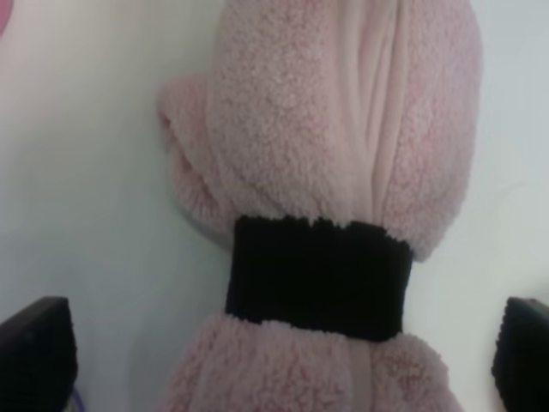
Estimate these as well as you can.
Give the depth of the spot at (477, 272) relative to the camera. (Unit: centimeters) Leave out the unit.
20.0
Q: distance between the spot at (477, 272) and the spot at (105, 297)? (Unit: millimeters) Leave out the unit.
141
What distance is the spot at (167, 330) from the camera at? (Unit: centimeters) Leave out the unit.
19.4
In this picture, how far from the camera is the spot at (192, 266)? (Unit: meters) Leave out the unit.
0.199
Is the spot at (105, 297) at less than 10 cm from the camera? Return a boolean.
false
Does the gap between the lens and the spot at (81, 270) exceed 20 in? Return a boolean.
false
